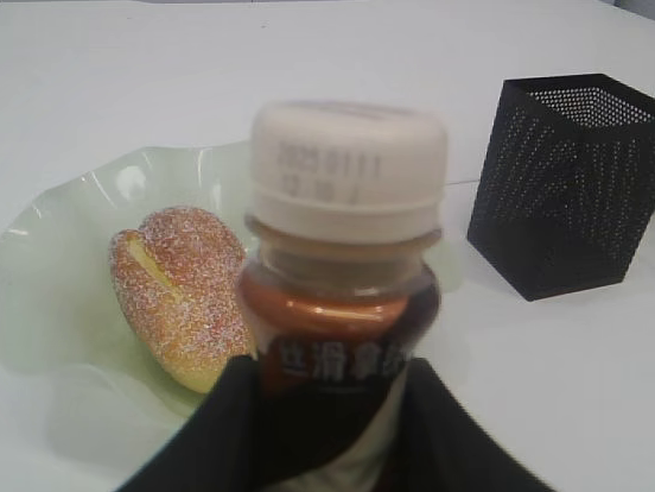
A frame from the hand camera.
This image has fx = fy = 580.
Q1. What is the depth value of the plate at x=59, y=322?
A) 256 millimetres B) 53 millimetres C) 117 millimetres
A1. A)

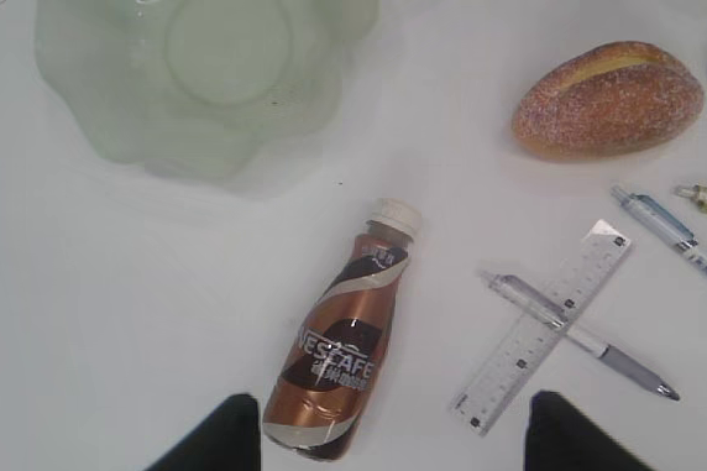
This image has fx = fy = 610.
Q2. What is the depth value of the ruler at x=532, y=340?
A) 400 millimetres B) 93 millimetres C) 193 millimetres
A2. A)

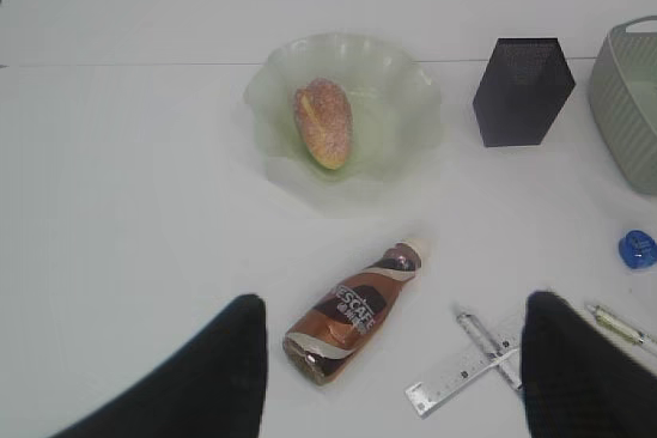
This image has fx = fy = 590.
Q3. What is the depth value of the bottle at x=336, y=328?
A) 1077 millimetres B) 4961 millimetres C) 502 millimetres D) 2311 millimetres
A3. C)

